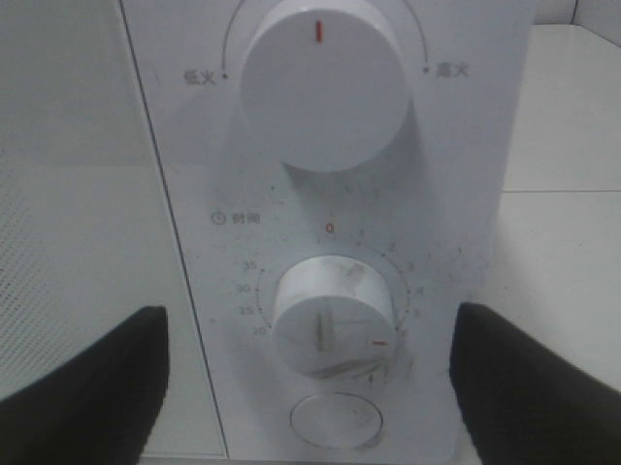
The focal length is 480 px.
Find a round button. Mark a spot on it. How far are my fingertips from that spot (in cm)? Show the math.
Where the fingertips would meet: at (311, 339), depth ~ 12.0 cm
Round button: at (337, 421), depth ~ 19.0 cm
Ahead = object depth - fingertip depth = 19.0 - 12.0 = 7.0 cm
Right of the fingertips ~ 1.0 cm
Down from the fingertips ~ 5.0 cm
Total distance = sqrt(ahead**2 + right**2 + down**2) = sqrt(7.0**2 + 1.0**2 + 5.0**2) = 8.7 cm
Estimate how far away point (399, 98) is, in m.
0.105
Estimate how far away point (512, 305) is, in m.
0.307
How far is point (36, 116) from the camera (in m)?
0.131
